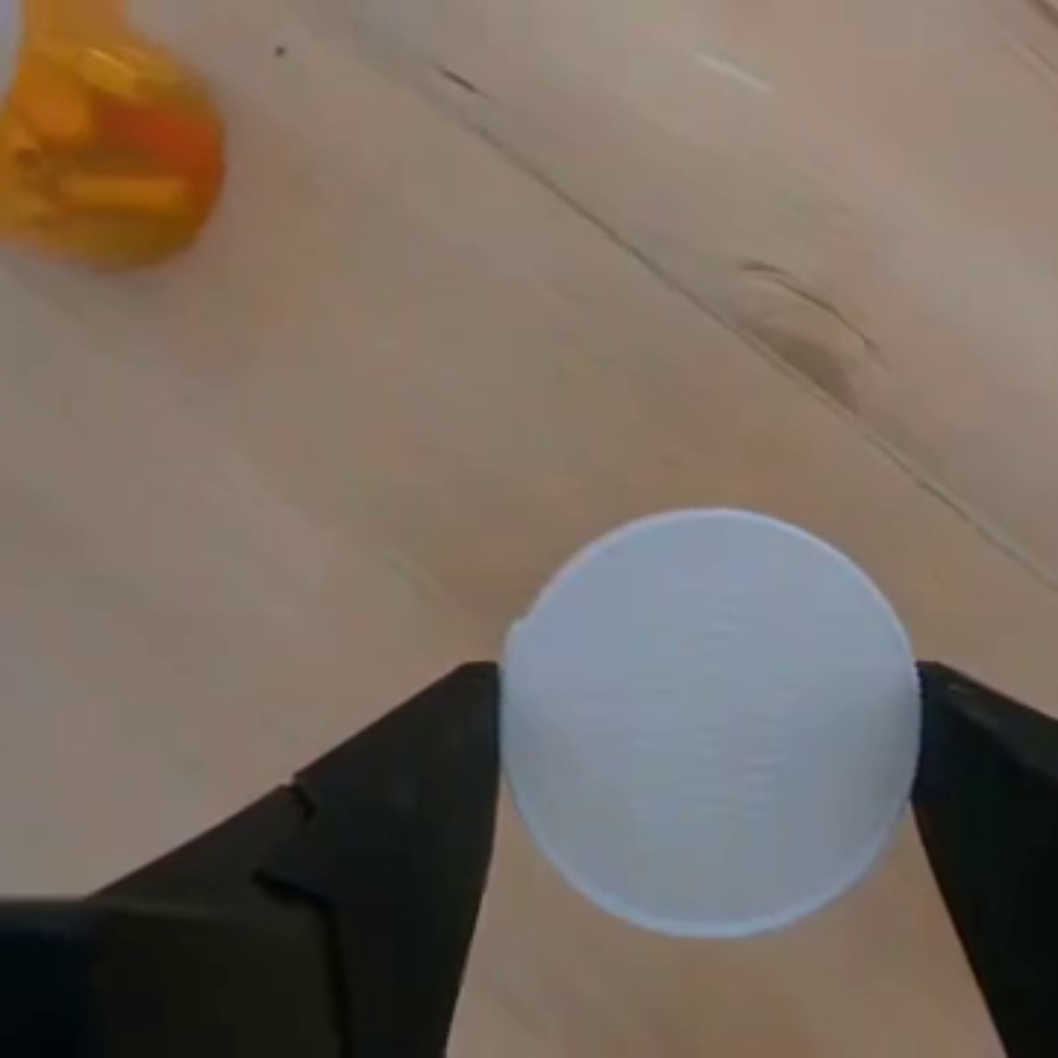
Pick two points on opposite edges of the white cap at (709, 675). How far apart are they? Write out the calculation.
Actual span: about 4.3 cm
Endpoints: (709, 512), (709, 936)
Span in the image = 936 - 512 = 424 px
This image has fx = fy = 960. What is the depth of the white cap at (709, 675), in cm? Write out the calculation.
Depth = focal length * actual span / span in the image = 960 * 4.3 / 424 = 9.7 cm
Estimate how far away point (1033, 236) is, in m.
0.203
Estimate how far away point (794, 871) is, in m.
0.098
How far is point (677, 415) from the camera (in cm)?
16.4
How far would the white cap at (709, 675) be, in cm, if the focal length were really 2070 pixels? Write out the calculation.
Depth = focal length * actual span / span in the image = 2070 * 4.3 / 424 = 21.0 cm
